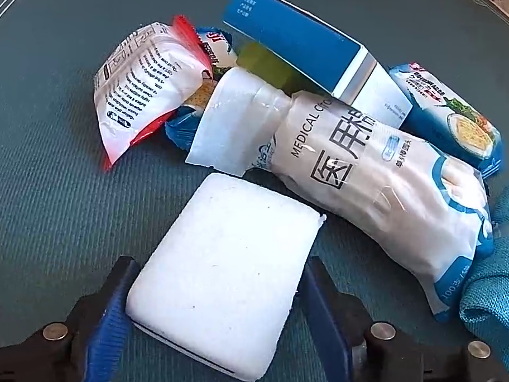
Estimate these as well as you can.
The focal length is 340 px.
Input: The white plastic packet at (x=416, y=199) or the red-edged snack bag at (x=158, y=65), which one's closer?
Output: the white plastic packet
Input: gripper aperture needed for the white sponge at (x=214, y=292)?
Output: 4.3 cm
